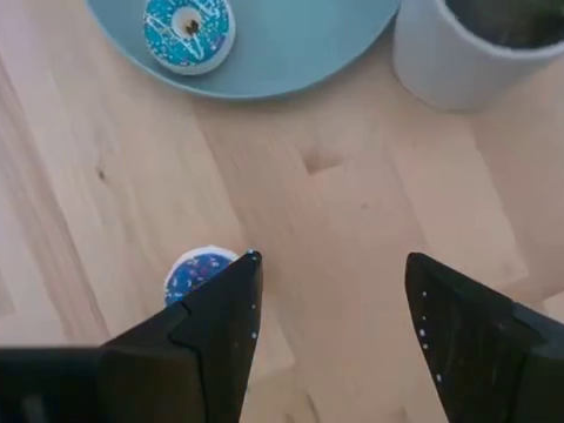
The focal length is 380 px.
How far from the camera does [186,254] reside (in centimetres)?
21.6

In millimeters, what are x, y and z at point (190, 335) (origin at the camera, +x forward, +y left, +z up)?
(62, 15, -20)

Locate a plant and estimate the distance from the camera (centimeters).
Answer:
(481, 53), 14.3 centimeters

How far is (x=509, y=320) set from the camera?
0.065 metres

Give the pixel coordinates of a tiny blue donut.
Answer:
(193,276)

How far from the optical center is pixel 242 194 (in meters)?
0.219

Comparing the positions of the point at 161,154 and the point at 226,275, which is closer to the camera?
the point at 226,275

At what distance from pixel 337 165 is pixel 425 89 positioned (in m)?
0.061

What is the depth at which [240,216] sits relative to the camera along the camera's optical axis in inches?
8.62

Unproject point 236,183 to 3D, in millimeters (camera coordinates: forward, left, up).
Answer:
(220, 26, 16)

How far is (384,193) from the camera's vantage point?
214 millimetres

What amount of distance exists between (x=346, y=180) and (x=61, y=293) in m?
0.176

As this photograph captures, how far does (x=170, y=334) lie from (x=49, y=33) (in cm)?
24.1

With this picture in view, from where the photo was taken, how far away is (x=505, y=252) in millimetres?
208

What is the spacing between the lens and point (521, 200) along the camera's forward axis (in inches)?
8.20

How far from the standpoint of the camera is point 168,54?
202mm

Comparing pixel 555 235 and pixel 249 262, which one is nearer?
pixel 249 262

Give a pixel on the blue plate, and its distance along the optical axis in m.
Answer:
[280,59], 0.213 m

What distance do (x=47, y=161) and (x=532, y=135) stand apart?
281mm

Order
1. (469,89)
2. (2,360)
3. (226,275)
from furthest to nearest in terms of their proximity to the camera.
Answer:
1. (469,89)
2. (226,275)
3. (2,360)
